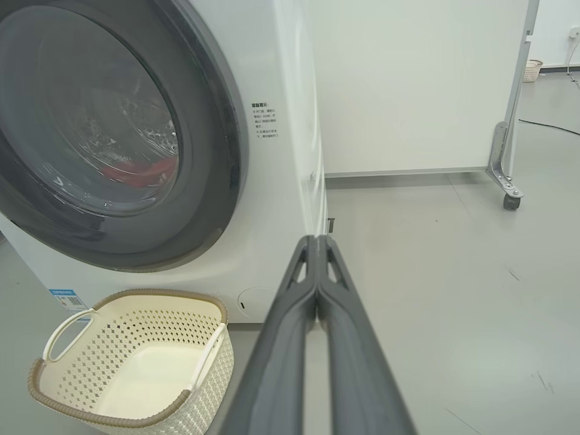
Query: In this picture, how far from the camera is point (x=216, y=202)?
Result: I'd estimate 0.394 meters.
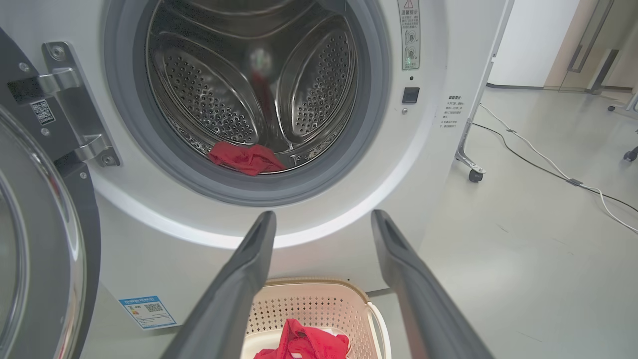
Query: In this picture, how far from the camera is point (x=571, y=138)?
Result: I'd estimate 1.441 meters.
